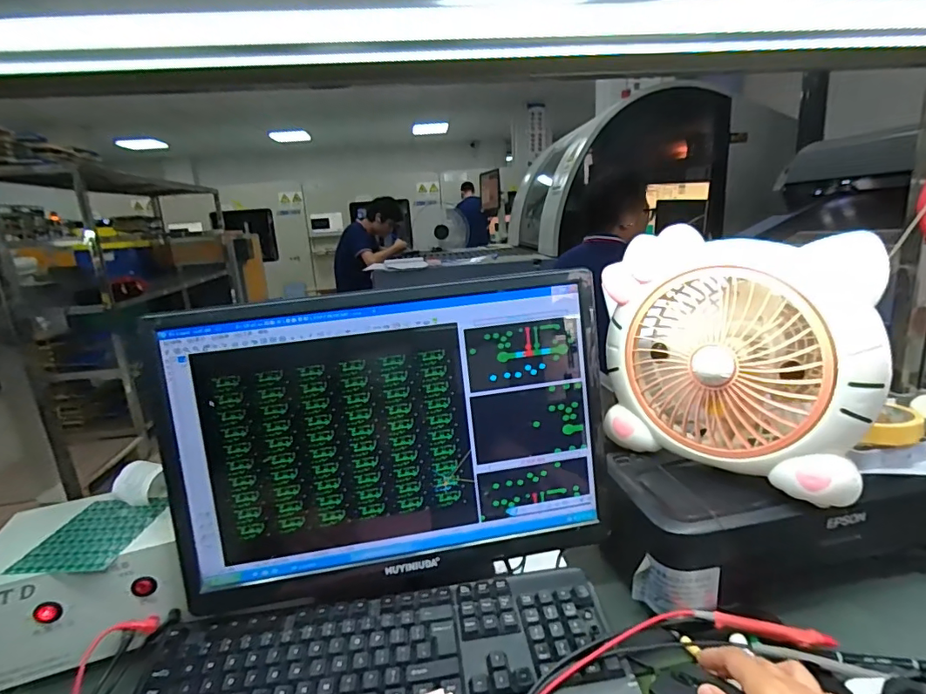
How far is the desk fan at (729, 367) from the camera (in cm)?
51.9
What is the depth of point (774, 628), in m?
0.469
